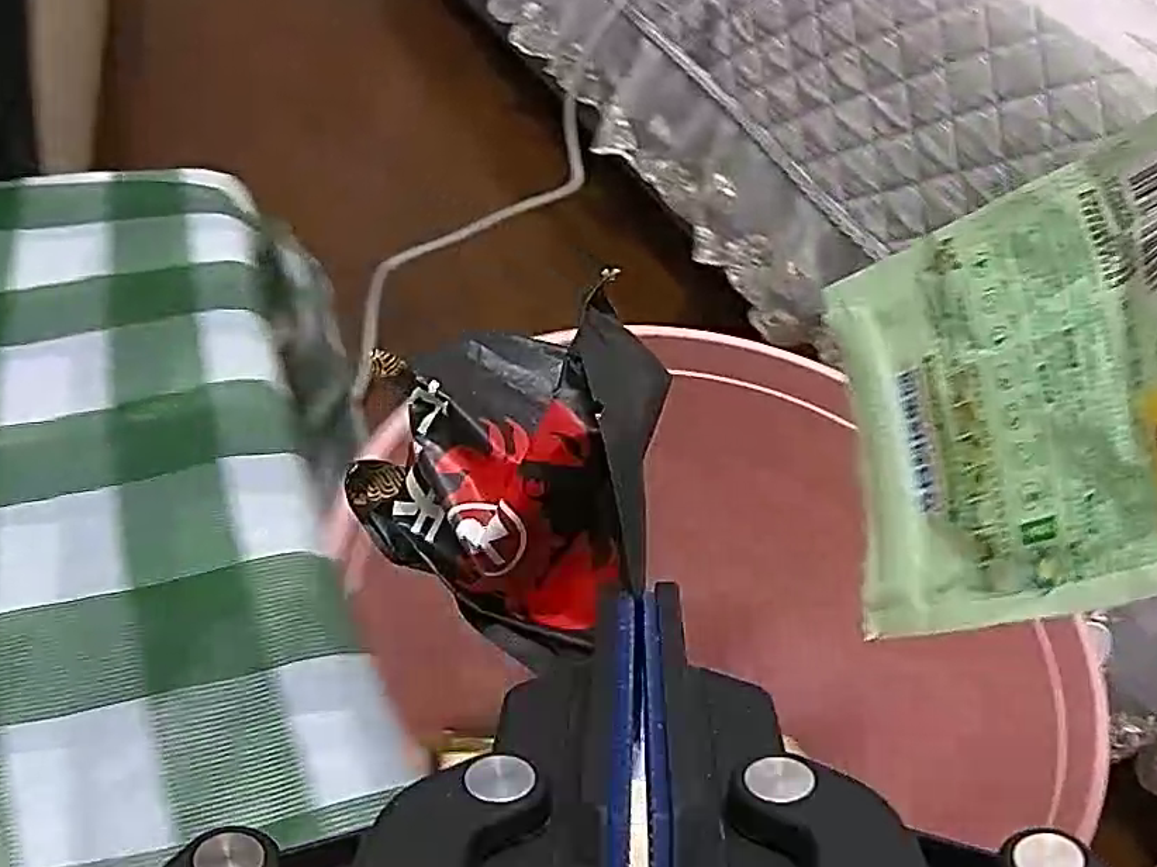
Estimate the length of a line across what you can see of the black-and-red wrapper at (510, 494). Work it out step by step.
Actual size ~ 4.9 cm
Edges: (442, 582), (634, 337)
Size in the image = sqrt((634 - 442)**2 + (582 - 337)**2) = 311 px
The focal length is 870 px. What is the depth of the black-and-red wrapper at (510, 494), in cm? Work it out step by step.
Depth = focal length * actual size / size in the image = 870 * 4.9 / 311 = 13.7 cm
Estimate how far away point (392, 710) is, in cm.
15.8
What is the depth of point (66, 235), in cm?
22.9
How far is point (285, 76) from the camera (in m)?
1.05
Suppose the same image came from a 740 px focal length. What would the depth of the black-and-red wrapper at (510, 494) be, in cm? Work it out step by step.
Depth = focal length * actual size / size in the image = 740 * 4.9 / 311 = 11.7 cm
